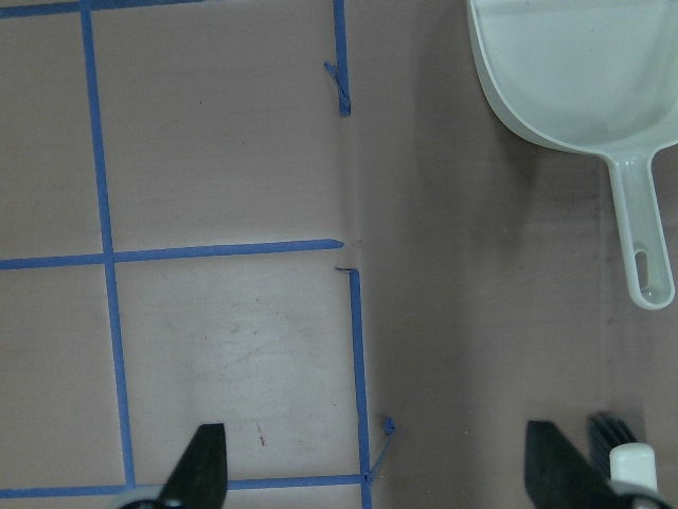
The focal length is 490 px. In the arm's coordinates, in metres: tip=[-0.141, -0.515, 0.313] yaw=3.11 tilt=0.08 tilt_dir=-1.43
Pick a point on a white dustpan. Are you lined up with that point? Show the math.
White dustpan: pixel (577, 74)
Spot straight below the gripper: (362, 304)
Gap right in the image ≈ 0.208 m
Gap up in the image ≈ 0.214 m
Image right, in the arm's axes = (cos(yaw), sin(yaw)) = (cos(3.11), sin(3.11)) = (-1.000, 0.032)
Image up, in the arm's axes = (-sin(yaw), cos(yaw)) = (-0.032, -1.000)
Move = gap right × image right + gap up × image up = 0.208 × (-1.000, 0.032) + 0.214 × (-0.032, -1.000) = (-0.215, -0.207) m
New position = tip + move = (-0.141, -0.515) + (-0.215, -0.207) = (-0.356, -0.722) m
Distance to move = √((-0.215)² + (-0.207)²) = 0.298 m
Lined up (within 0.02 m)? 0.298 ≥ 0.02, so no
